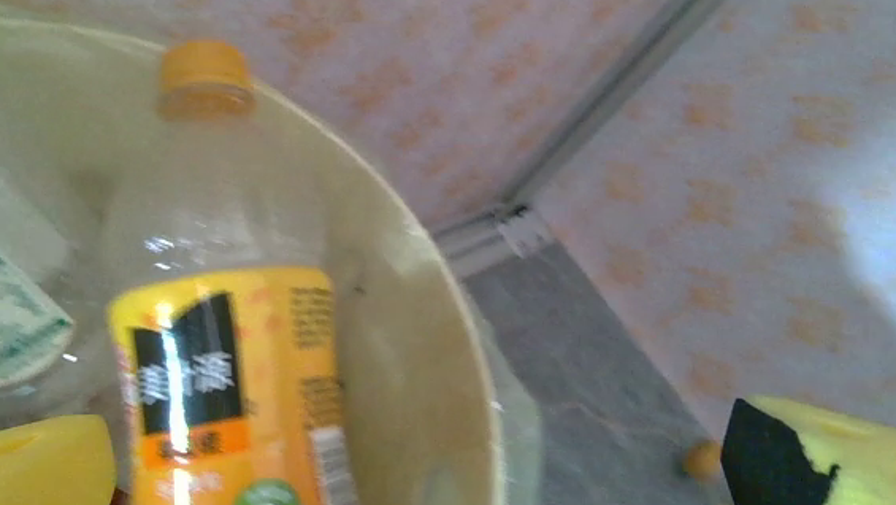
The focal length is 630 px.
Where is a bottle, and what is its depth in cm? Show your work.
Position in the image: (222, 308)
Edges: (112, 324), (331, 305)
Span in pixels = sqrt((331 - 112)^2 + (324 - 305)^2) = 220 px
Actual span ≈ 5.8 cm
Depth = focal length * actual span / span in pixels = 630 * 5.8 / 220 = 16.6 cm
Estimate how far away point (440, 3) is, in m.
0.365
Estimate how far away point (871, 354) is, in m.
0.540
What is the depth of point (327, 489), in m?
0.157
